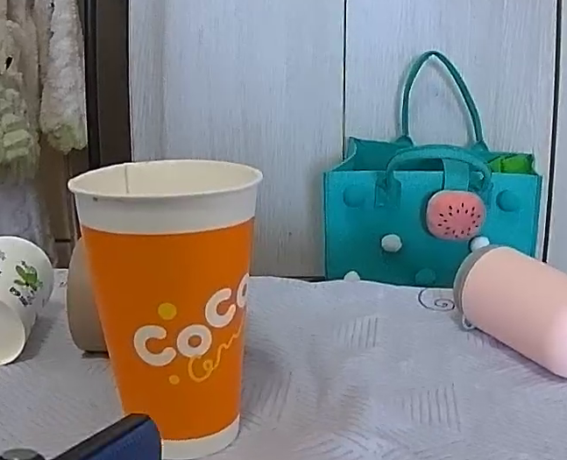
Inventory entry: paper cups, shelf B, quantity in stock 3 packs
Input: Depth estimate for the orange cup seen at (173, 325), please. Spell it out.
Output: Twenty-eight centimetres
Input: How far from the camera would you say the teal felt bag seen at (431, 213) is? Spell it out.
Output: Eighty-four centimetres
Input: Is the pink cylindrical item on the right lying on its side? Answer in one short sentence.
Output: Yes, it is lying on its side.
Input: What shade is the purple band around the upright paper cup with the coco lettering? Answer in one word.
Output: Orange
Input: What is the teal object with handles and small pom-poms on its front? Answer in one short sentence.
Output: It is a bag.
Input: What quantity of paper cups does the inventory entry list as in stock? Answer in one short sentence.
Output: The entry lists 3 packs of paper cups in stock.
